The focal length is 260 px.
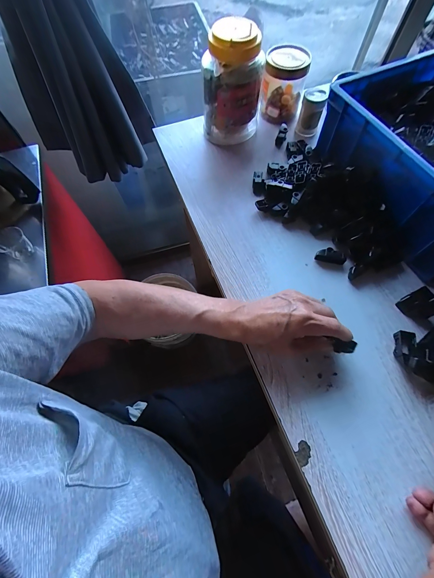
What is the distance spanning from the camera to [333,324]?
0.310 m

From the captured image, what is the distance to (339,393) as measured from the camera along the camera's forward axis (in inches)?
13.51

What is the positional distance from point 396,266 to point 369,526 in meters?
0.351

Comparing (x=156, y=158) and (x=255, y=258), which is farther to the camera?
(x=156, y=158)

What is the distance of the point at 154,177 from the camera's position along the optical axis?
0.985 m

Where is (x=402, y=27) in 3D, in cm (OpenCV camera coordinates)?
(48.7, -68.7, 67.2)

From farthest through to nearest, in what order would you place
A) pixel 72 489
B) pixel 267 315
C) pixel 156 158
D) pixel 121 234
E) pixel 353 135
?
pixel 121 234 → pixel 156 158 → pixel 353 135 → pixel 267 315 → pixel 72 489

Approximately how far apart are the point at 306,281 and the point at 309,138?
1.155 feet

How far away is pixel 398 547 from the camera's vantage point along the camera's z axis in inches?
10.86

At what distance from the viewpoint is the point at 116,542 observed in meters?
0.218

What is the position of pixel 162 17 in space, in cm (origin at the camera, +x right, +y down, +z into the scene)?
(-23.9, -118.0, 111.3)

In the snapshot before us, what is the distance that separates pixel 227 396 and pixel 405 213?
1.495ft

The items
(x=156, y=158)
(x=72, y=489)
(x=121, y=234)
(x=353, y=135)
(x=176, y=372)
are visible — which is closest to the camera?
(x=72, y=489)

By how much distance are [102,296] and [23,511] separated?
219 mm

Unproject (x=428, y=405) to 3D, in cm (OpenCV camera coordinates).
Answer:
(27.5, 15.2, 33.3)

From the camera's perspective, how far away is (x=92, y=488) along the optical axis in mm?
241

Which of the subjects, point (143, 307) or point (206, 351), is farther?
point (206, 351)

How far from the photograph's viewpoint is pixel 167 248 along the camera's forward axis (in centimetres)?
128.1

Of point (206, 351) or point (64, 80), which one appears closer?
point (64, 80)

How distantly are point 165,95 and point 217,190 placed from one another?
0.743m

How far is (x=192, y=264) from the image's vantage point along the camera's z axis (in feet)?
4.237

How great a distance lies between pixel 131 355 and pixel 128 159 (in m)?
0.698

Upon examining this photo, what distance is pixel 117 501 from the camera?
0.866 feet
